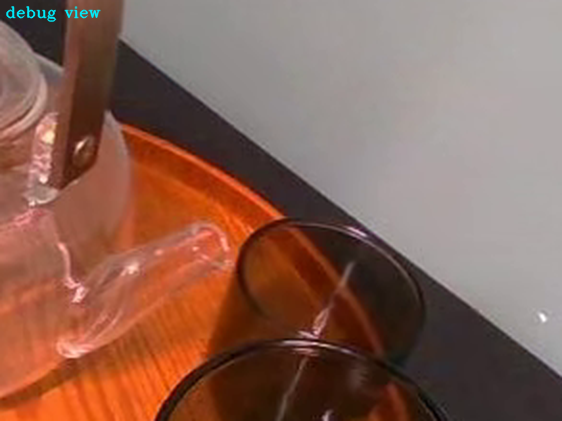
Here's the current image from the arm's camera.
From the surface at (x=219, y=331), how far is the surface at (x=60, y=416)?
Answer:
0.061 metres
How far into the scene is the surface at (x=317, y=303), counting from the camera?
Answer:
0.281 metres
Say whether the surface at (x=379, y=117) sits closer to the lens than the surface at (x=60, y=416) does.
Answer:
Nope
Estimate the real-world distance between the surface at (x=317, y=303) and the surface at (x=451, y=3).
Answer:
0.154 metres
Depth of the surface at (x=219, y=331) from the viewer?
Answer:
0.261 metres
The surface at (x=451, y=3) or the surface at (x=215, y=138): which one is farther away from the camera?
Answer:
The surface at (x=215, y=138)
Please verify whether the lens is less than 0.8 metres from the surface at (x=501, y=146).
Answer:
Yep
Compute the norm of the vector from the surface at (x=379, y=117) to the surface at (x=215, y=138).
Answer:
0.099 metres
